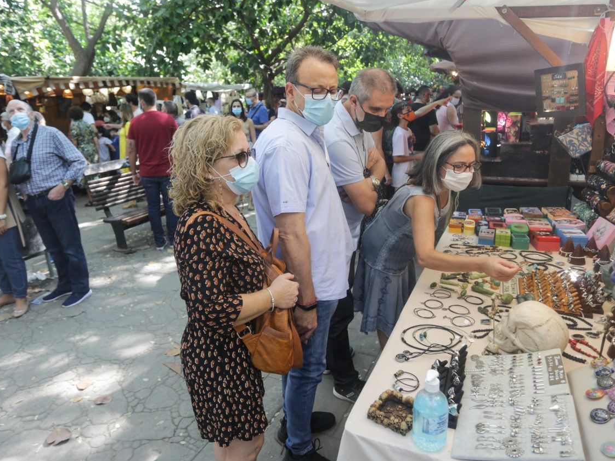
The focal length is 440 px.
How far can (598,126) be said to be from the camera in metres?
3.80

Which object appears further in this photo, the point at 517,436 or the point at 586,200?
the point at 586,200

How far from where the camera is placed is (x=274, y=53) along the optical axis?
9.23 meters

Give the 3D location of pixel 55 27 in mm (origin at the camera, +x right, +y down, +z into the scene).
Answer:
(-9421, -7578, 16211)

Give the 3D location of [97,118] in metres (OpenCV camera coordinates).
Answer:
(-5.83, -3.11, 12.12)

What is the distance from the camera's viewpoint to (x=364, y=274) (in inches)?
110

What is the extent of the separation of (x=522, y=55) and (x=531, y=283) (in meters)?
2.77

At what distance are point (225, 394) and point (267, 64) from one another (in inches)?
340

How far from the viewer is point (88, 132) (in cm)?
913

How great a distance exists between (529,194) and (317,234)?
3167 millimetres

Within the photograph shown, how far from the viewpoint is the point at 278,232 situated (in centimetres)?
198

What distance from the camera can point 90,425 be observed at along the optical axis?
9.36 ft

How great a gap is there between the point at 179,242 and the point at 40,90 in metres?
9.88

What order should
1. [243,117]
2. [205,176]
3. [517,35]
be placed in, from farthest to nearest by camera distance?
[243,117] > [517,35] > [205,176]

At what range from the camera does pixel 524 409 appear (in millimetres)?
1379

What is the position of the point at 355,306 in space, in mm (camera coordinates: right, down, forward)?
(307, 491, 2874)

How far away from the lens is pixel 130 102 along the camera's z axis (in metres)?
6.47

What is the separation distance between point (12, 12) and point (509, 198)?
1558cm

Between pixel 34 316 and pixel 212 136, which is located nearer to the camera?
pixel 212 136

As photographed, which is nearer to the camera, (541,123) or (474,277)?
(474,277)

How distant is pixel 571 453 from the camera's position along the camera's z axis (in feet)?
3.84

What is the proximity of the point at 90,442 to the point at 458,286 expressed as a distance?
2377mm

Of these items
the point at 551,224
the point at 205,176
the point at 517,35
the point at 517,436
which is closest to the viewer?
the point at 517,436
